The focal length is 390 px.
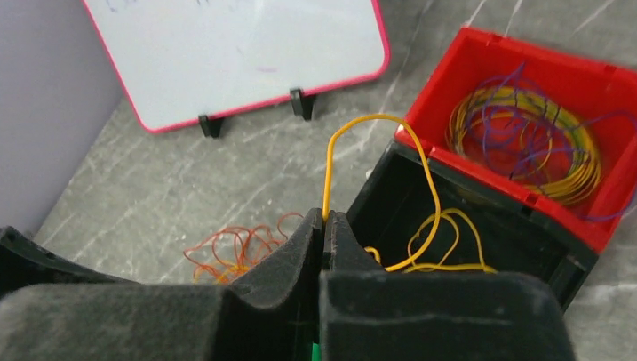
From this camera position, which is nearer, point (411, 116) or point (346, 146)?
point (411, 116)

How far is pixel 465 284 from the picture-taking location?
0.033m

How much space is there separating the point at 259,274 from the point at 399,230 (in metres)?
0.318

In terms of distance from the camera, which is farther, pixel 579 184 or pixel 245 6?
pixel 245 6

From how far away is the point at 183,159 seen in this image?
1.906 ft

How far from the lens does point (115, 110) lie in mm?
701

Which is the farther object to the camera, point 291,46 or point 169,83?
point 169,83

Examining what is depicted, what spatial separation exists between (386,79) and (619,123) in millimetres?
235

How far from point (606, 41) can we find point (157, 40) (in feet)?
1.709

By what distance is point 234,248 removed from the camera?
49.1cm

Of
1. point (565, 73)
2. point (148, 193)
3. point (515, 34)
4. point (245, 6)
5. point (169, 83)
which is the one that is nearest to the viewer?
point (565, 73)

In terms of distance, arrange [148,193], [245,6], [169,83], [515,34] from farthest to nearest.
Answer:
[148,193] > [169,83] > [245,6] > [515,34]

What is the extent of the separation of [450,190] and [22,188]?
2.313ft

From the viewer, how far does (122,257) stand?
58.9 centimetres

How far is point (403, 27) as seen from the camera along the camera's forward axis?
0.453 meters

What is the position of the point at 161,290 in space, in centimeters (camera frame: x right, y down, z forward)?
(-1.4, 1.0, 3.5)

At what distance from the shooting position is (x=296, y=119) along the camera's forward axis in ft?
1.629

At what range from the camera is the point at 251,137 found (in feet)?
1.726

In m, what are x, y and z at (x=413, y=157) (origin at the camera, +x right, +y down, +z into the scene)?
(0.080, -0.019, 0.321)

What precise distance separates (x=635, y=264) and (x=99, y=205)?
0.706 metres

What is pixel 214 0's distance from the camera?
1.491 ft

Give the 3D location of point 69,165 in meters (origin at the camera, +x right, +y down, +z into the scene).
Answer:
(-0.444, -0.027, 0.715)

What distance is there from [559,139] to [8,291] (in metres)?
0.483
